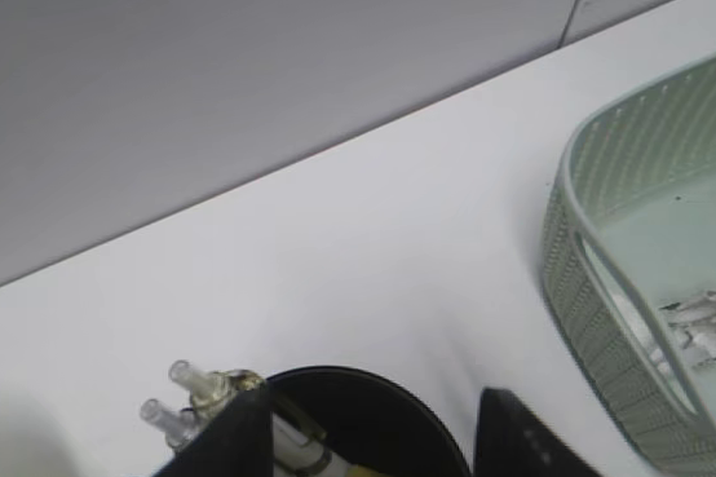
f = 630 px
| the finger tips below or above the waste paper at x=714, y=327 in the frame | below |
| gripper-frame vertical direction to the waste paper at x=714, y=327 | down |
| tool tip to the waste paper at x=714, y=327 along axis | 0.15 m |
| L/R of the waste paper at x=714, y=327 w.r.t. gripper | right |
